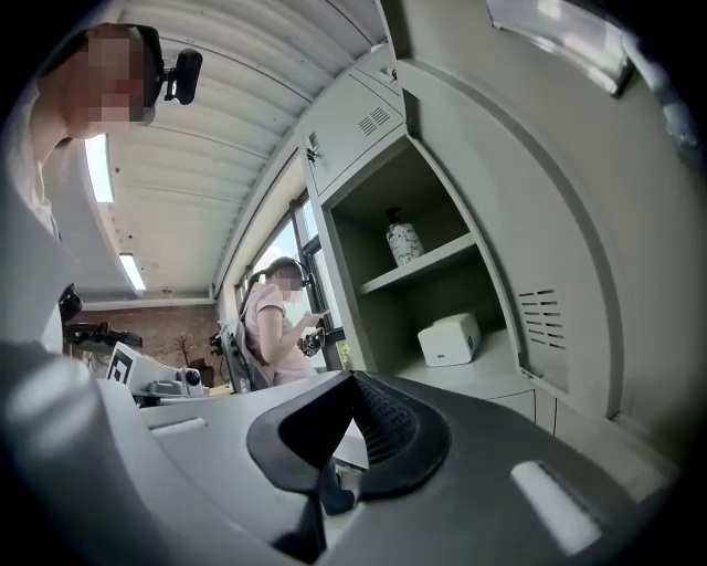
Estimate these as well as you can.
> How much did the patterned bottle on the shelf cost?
Can't tell from the photo
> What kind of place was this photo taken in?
It is an indoor room with a ribbed white ceiling, strip lights, windows and a grey cabinet with open shelves.
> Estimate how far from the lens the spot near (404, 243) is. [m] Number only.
0.353
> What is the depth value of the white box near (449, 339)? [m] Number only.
0.271
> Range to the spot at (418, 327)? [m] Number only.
0.623
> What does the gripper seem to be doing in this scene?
Possibly handling items near a cabinet; unclear
